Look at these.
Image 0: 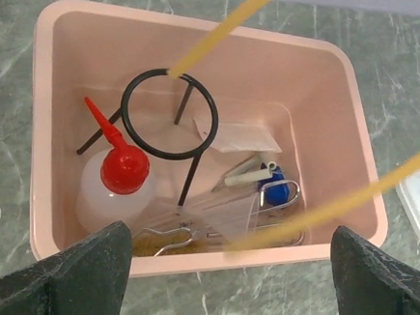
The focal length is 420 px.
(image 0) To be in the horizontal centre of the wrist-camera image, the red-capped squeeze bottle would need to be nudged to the right.
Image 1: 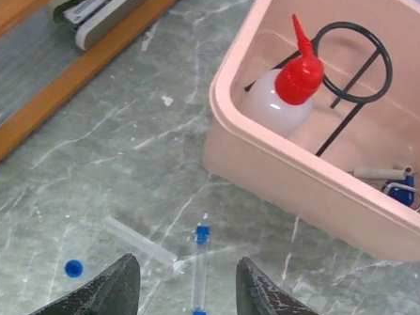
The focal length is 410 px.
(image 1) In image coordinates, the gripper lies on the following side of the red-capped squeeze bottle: left.
